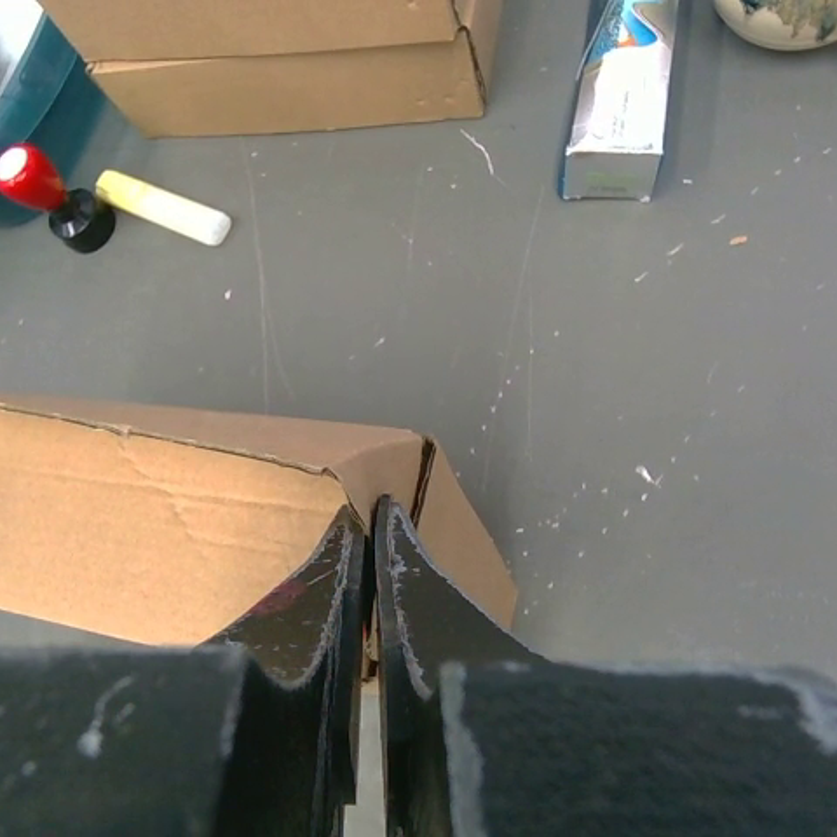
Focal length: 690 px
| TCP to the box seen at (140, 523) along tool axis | 1.6 cm. |
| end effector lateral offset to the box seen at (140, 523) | Left: 6.3 cm. |
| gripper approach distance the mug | 28.8 cm. |
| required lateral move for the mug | Right. |
